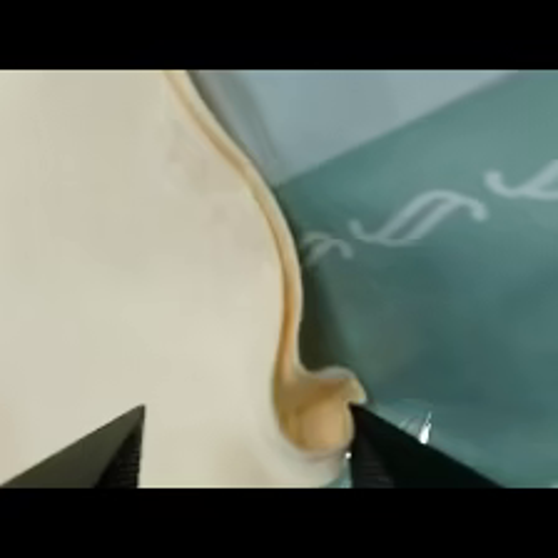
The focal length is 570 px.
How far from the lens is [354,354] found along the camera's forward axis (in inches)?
7.04

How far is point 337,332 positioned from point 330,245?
0.030 meters

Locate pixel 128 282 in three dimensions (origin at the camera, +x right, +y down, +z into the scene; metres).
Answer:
(-0.045, -0.011, 0.223)

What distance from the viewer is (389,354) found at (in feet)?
0.556

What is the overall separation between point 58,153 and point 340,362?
0.413ft

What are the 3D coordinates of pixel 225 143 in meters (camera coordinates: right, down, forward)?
(-0.005, -0.049, 0.167)

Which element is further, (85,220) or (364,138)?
(85,220)

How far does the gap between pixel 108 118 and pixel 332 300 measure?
9.4 cm

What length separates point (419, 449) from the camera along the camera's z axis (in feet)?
0.506

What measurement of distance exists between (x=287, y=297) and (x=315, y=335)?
0.015m

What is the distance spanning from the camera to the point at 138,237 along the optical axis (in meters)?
0.209

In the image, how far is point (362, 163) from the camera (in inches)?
5.69

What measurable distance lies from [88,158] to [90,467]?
0.112 metres

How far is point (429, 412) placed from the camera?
0.561 feet

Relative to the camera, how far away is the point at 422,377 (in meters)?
0.166

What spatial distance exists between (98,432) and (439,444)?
103 millimetres

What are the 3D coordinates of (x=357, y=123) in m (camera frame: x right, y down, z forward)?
(0.028, -0.046, 0.141)

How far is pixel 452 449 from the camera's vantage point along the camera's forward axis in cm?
17.4

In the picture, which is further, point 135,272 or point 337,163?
point 135,272

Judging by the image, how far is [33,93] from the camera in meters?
0.200

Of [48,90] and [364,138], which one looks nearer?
[364,138]
